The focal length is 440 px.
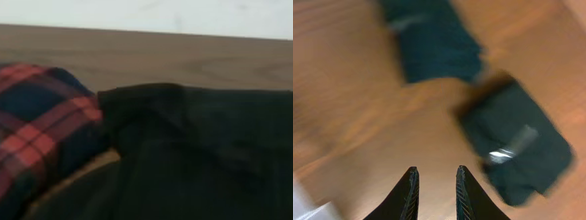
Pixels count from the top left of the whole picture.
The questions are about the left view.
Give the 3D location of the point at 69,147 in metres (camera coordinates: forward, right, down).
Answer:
(0.342, -0.057, 0.028)

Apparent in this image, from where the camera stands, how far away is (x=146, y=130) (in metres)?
0.36

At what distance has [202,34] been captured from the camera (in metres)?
0.59

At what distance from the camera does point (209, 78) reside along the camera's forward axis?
493mm

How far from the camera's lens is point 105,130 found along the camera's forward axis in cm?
37.8

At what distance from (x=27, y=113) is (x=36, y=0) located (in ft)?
1.01

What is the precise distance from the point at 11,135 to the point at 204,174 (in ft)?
0.45

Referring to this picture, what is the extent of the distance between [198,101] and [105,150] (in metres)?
0.09

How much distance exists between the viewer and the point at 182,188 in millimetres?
290

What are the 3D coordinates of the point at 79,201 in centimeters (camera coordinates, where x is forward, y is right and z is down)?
(29.1, -4.2, 5.9)

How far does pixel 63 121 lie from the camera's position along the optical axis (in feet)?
1.16

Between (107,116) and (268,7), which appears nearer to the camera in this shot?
(107,116)

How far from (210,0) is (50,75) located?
26.0cm

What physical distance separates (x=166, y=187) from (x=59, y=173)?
9.1 cm

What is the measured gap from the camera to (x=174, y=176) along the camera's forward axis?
0.30 meters

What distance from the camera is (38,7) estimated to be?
613 millimetres

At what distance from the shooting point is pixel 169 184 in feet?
0.96

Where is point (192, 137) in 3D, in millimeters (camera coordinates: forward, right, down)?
(336, 36, 21)

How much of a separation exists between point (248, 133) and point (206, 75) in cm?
16.8

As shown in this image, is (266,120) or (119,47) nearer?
(266,120)
